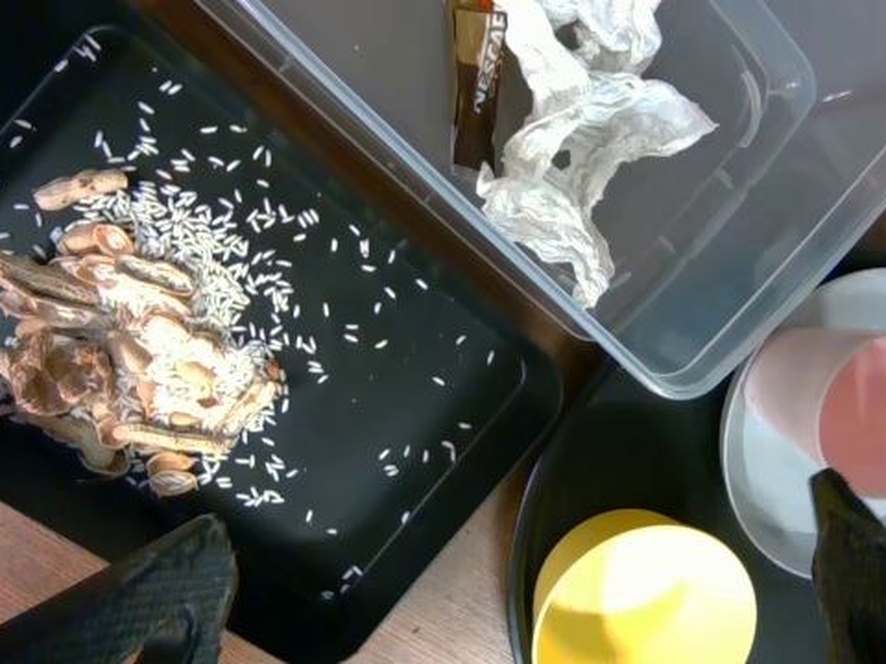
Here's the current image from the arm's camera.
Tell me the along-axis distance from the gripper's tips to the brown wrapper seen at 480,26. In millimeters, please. 208 millimeters ahead.
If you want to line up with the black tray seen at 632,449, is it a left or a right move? For the black tray seen at 632,449, it's right.
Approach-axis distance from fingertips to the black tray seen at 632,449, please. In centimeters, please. 20.1 centimeters along the approach axis.
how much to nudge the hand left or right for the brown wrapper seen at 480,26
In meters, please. From here, 0.021 meters to the left.
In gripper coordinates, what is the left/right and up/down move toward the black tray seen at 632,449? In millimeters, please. Go 56 millimeters to the right and 132 millimeters down.
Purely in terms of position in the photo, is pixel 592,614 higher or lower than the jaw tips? Pixel 592,614 is lower in the photo.
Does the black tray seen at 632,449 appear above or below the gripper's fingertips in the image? In the image, the black tray seen at 632,449 is above the gripper's fingertips.
